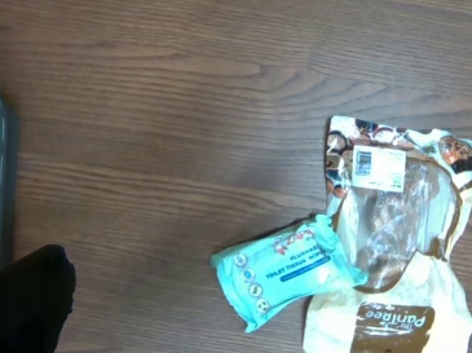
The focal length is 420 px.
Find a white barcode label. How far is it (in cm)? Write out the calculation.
Pixel: (379, 163)
Edges: (353, 165), (403, 171)
Size in pixels = sqrt((403 - 353)**2 + (171 - 165)**2) = 50 px
Actual size ~ 4.7 cm
Distance from the camera = focal length * actual size / size in pixels = 420 * 4.7 / 50 = 39.5 cm
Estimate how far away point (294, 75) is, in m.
0.425
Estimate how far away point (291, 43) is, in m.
0.428
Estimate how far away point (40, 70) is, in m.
0.407
